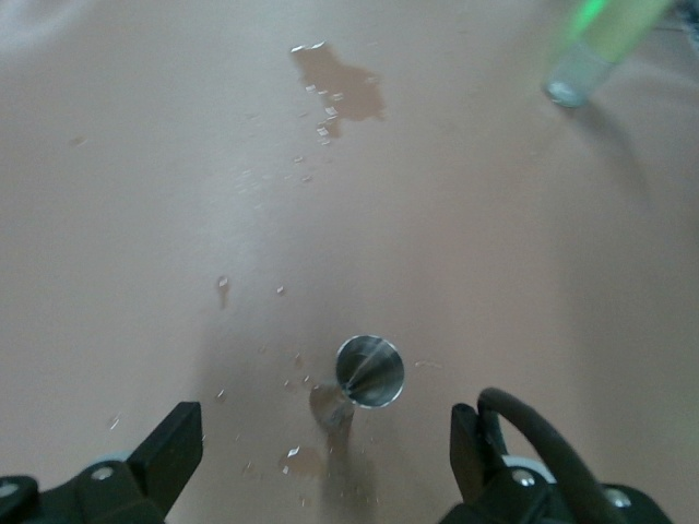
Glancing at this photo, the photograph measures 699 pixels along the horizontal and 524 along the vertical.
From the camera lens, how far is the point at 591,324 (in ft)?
1.60

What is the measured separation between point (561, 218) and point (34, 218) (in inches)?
23.23

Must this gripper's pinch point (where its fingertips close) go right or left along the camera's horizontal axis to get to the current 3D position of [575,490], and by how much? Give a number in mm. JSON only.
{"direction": "right", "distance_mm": 59}

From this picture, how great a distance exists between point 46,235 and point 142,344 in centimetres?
13.6

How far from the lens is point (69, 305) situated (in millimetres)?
355

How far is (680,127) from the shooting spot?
73.1cm

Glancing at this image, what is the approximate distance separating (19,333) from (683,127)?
0.98m

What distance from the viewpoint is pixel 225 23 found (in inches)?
22.10

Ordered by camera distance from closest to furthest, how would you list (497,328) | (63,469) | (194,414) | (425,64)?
(194,414), (63,469), (497,328), (425,64)

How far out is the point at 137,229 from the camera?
40.1 centimetres

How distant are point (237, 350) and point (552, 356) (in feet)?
1.07

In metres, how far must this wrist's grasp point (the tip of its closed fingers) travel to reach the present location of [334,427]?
0.21

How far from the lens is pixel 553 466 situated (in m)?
0.10

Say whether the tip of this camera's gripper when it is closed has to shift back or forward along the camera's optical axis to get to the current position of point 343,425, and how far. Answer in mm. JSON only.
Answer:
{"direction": "forward", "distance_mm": 204}

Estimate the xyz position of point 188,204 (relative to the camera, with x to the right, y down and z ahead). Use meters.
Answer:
(-0.166, -0.062, 0.426)

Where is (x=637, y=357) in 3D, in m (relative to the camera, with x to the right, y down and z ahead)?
(0.327, 0.105, 0.482)

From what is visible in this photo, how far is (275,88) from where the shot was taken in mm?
530

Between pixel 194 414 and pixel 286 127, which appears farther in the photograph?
pixel 286 127

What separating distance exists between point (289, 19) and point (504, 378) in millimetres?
553

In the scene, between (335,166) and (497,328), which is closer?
(497,328)

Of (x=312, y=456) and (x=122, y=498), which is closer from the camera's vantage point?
(x=122, y=498)

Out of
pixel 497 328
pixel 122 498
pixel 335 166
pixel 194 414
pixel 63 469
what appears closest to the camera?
pixel 122 498

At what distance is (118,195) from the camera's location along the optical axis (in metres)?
0.41

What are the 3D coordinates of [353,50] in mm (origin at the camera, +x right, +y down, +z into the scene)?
(1, -309, 602)

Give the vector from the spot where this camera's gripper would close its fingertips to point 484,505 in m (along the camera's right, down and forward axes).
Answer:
(0.039, -0.011, -0.074)

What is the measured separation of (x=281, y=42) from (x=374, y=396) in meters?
0.50

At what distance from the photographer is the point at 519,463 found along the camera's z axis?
0.362 feet
